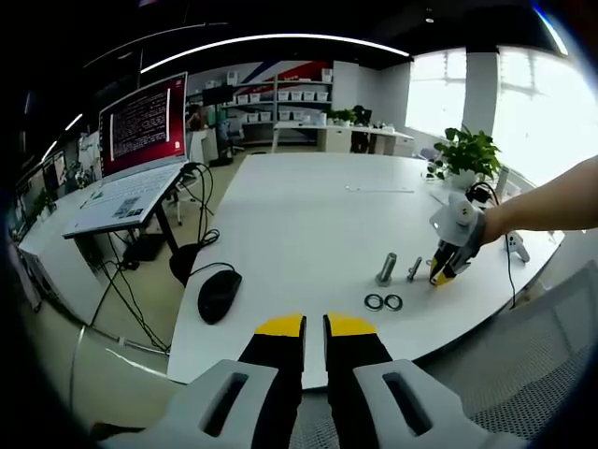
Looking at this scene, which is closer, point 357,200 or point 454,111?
point 357,200

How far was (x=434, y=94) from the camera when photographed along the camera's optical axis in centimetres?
243.5

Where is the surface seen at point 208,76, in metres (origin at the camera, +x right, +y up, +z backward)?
(-2.870, 4.300, -3.826)

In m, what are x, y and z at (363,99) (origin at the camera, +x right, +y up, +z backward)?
(1.498, 3.570, -4.538)

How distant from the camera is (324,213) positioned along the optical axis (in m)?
0.568

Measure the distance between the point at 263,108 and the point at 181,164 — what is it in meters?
5.186

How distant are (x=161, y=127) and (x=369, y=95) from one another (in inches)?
226.66

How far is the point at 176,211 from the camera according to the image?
2239 millimetres

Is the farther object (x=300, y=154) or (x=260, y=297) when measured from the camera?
(x=300, y=154)

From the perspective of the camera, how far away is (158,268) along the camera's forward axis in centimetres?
144.8

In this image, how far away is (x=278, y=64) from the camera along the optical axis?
4.096 m

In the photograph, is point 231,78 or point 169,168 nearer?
point 169,168

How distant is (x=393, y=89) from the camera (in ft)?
12.323

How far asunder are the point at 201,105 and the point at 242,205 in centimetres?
453.9

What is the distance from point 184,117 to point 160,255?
1.809 meters

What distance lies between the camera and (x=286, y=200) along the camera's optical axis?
2.060 ft

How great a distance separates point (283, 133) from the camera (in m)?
4.800

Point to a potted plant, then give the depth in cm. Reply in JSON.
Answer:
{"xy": [467, 154], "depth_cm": 73.2}

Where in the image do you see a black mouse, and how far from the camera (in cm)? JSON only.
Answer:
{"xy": [219, 295], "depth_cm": 28.9}

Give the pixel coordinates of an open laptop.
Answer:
(141, 154)
